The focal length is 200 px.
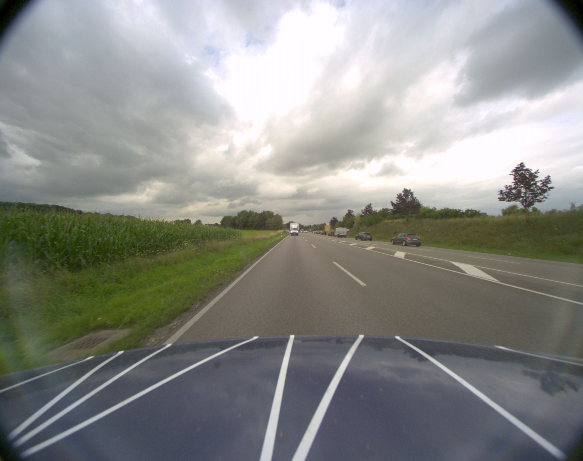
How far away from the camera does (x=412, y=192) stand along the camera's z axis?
39.1 meters

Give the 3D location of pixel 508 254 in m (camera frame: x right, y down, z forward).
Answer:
(17.72, 1.77, 16.81)

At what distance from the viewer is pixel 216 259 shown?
1193cm

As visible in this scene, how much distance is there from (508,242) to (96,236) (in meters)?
28.4

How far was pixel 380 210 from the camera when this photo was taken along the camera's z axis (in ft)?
235

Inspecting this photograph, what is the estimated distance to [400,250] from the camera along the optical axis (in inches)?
661

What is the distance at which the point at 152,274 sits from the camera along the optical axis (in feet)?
24.8

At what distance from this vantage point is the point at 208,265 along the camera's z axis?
10.7 metres

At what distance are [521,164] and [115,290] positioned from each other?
1177 inches

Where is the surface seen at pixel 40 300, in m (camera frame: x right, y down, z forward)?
(-5.55, 1.48, 4.50)

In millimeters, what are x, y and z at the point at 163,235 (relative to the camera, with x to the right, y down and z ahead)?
(-6690, 138, 10597)

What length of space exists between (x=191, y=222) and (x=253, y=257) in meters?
10.5

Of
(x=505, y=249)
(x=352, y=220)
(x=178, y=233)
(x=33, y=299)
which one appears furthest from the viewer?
(x=352, y=220)

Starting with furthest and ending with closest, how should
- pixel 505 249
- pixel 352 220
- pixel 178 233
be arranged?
pixel 352 220 > pixel 505 249 > pixel 178 233

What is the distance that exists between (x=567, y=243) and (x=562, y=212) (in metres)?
5.24

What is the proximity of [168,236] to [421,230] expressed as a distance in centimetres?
3487

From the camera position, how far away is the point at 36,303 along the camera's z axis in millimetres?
4418

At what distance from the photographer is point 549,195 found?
18.3 metres

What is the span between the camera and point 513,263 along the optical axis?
10.9 meters

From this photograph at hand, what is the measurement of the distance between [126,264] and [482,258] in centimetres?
1934

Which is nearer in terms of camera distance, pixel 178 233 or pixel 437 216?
pixel 178 233

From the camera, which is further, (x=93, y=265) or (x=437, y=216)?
(x=437, y=216)

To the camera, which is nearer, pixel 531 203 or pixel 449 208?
pixel 531 203
